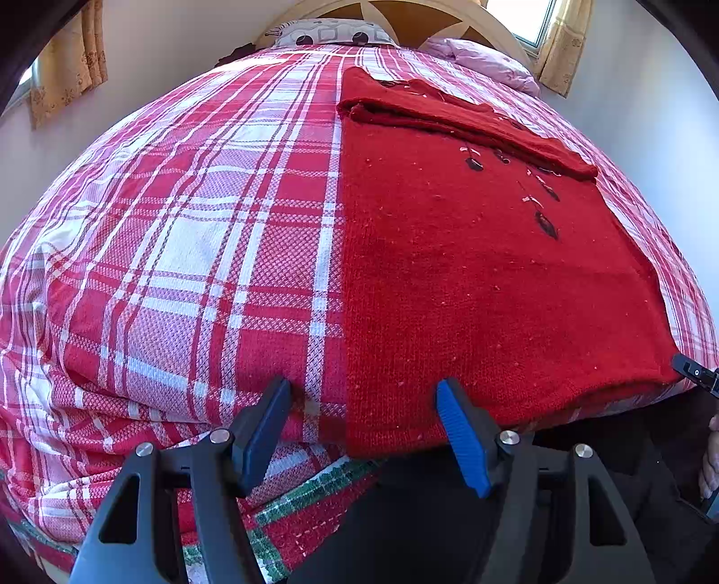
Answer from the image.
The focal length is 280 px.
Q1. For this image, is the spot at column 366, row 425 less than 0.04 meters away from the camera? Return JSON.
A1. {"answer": false}

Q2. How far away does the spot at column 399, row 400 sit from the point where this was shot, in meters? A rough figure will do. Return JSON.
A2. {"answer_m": 0.11}

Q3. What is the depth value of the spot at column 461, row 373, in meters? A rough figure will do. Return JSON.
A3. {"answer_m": 0.12}

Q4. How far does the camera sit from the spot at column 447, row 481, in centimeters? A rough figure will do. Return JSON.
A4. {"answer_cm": 11}

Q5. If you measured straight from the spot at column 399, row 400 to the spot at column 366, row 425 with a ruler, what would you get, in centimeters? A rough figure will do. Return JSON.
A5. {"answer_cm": 2}

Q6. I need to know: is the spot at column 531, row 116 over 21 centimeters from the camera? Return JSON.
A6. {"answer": true}

